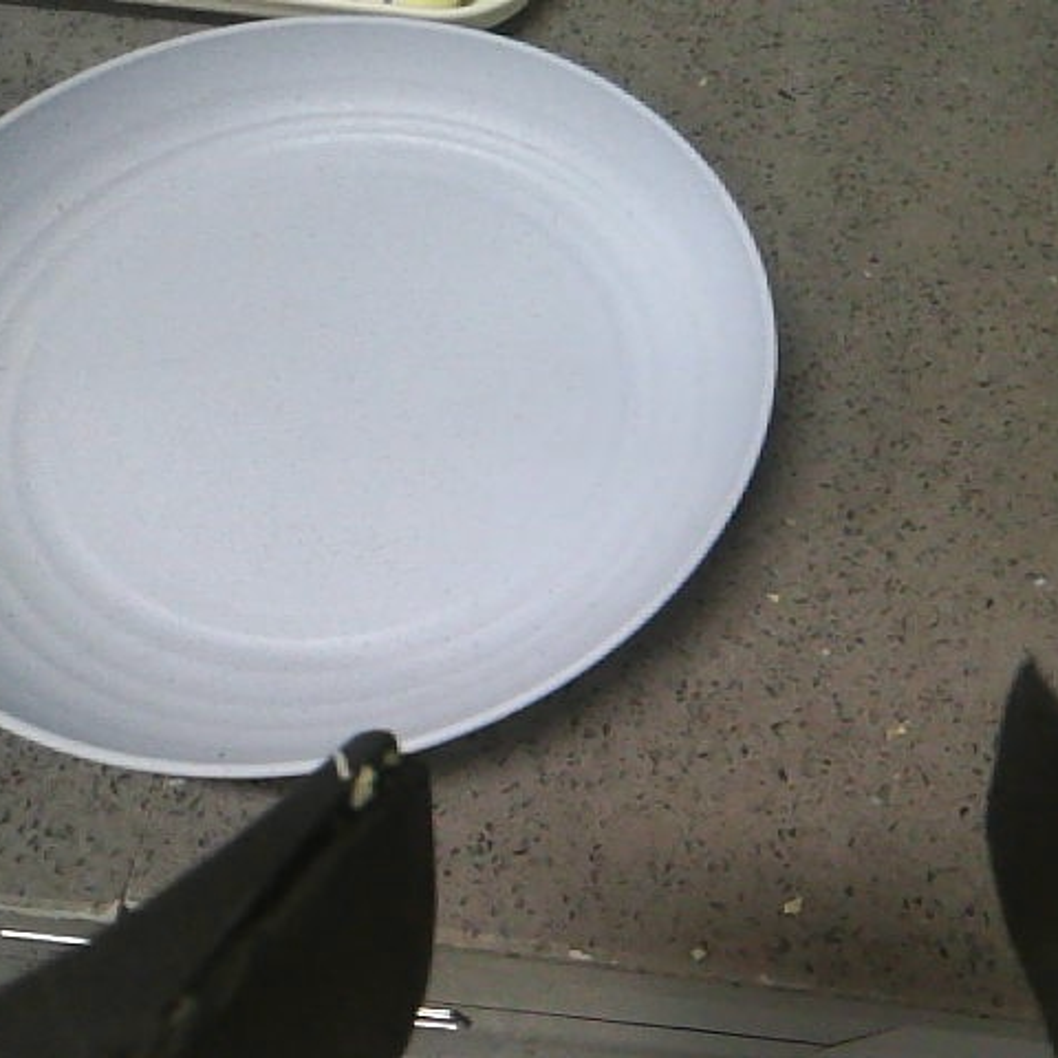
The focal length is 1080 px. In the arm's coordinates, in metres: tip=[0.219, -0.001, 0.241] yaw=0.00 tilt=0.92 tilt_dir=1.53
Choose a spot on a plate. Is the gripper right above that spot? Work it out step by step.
Plate: at (378, 320)
Spot straight below the gripper: (680, 989)
Gap right in the image ≈ -0.083 m
Gap up in the image ≈ 0.171 m
Image right, in the arm's axes = (cos(yaw), sin(yaw)) = (cos(0.00), sin(0.00)) = (1.000, 0.000)
Image up, in the arm's axes = (-sin(yaw), cos(yaw)) = (0.000, 1.000)
Move = gap right × image right + gap up × image up = -0.083 × (1.000, 0.000) + 0.171 × (0.000, 1.000) = (-0.083, 0.171) m
New position = tip + move = (0.219, -0.001) + (-0.083, 0.171) = (0.136, 0.170) m
Length of the move = √((-0.083)² + 0.171²) = 0.190 m
Lined up (within 0.02 m)? 0.190 ≥ 0.02, so no
